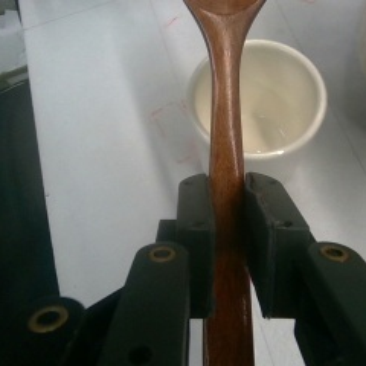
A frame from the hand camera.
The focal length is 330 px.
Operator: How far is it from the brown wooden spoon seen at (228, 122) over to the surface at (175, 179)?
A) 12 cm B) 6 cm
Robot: A
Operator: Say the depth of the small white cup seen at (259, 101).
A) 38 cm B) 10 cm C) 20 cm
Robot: C
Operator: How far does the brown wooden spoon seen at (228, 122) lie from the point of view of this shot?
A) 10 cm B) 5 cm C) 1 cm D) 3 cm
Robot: A
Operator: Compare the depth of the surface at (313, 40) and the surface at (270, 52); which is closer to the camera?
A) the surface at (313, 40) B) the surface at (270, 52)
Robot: B
